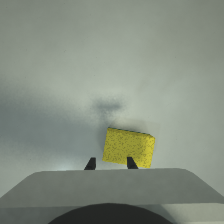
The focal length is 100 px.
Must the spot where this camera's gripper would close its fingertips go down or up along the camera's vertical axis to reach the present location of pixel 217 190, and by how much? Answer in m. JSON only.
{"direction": "down", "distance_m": 0.119}

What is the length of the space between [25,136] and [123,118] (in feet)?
0.714

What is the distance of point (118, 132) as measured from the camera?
7.85 inches

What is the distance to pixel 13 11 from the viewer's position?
0.217 m

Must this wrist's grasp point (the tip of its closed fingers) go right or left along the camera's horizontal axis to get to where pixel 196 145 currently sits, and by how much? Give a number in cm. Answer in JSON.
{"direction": "right", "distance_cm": 19.2}

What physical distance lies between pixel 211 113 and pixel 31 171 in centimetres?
41.9

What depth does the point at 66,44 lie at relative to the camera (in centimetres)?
22.1

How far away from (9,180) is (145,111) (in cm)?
33.8

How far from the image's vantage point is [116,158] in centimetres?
20.0

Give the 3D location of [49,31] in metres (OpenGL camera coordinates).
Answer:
(-0.134, 0.171, -0.220)

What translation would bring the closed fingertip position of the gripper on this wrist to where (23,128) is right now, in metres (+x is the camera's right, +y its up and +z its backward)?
(-0.192, 0.024, -0.101)

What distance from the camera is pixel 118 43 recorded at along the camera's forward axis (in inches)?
8.79

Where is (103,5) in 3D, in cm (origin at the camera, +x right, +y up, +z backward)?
(-1.8, 22.7, -22.0)

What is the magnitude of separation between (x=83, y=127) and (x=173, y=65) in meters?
0.241

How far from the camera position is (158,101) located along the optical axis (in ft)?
0.749

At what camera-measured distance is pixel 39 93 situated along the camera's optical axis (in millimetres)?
223

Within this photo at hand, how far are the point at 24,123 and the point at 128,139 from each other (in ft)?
0.745

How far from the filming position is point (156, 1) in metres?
0.222

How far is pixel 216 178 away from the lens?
23.6 centimetres

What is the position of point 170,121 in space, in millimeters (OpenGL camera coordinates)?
(131, -22, -230)

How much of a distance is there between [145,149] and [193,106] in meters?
0.147

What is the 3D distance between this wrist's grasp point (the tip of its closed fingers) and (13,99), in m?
0.249
